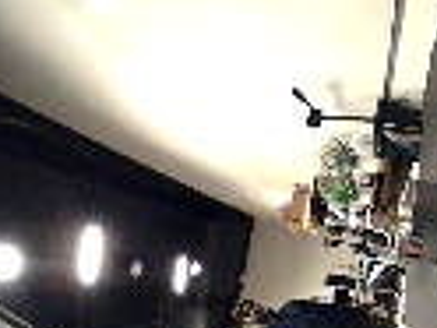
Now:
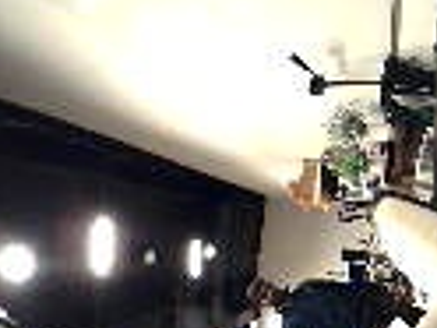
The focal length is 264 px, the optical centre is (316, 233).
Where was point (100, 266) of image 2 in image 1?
[87, 273]
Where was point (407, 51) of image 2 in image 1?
[399, 92]
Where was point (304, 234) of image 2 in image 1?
[290, 258]
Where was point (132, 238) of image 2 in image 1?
[120, 248]
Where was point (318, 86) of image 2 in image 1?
[315, 119]
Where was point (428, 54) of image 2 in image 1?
[417, 97]
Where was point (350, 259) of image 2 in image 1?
[335, 283]
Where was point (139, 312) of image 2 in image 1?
[120, 323]
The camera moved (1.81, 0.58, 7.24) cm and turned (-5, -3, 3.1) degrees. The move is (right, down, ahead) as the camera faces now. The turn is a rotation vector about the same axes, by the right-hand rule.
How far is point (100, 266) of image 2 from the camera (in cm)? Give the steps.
Same point in image 1: (87, 273)
Lens distortion: too large to triangulate
Depth by eye ~ 268.2 cm
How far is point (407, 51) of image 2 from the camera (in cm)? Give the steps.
Same point in image 1: (399, 92)
Lens distortion: too large to triangulate
Depth by eye ~ 99.0 cm
